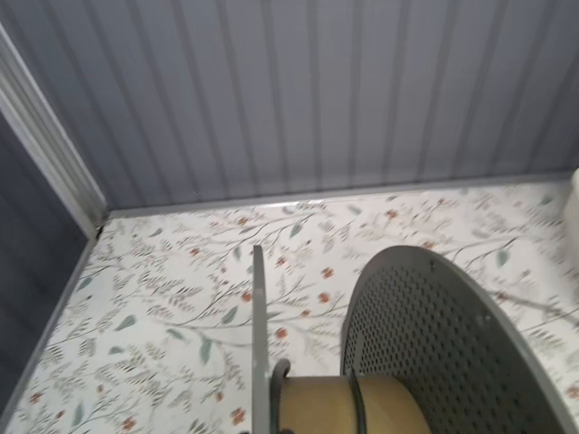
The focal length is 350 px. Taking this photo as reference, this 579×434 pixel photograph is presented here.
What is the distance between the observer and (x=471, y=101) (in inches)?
21.38

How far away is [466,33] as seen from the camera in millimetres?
486

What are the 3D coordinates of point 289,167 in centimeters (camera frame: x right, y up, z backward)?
(-0.2, 7.7, -61.8)

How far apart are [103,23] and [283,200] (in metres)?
0.35

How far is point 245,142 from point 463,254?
0.36 m

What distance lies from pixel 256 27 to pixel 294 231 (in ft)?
0.88

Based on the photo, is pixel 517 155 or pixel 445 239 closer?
pixel 445 239

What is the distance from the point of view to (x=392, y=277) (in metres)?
0.16

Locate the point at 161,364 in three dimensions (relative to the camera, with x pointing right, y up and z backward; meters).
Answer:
(-0.162, -0.174, -0.415)

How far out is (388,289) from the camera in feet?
0.53

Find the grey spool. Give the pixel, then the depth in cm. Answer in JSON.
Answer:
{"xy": [464, 400], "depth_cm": 10.5}

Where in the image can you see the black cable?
(361, 426)

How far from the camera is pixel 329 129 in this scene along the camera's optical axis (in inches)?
22.51

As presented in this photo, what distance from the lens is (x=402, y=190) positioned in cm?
59.7

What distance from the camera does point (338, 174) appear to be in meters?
0.63

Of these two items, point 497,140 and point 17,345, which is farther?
point 497,140

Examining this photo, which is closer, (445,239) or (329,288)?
(329,288)

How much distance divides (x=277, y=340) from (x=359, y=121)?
0.34 metres

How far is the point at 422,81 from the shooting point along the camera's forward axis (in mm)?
524
